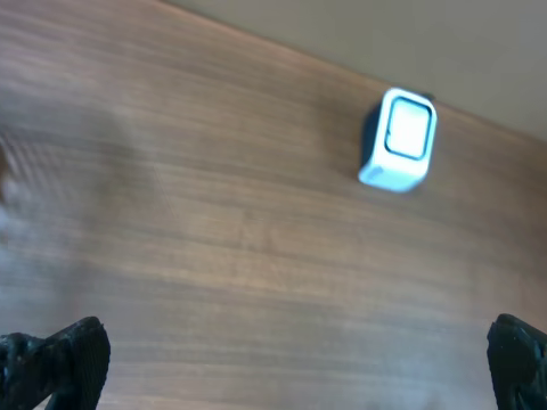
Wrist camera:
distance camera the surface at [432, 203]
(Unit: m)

about 0.572 m

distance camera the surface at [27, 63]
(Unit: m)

about 0.456 m

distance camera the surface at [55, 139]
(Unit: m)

about 0.438 m

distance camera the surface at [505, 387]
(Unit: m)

about 0.082 m

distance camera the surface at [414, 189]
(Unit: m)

about 0.570 m

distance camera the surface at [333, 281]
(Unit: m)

about 0.483 m

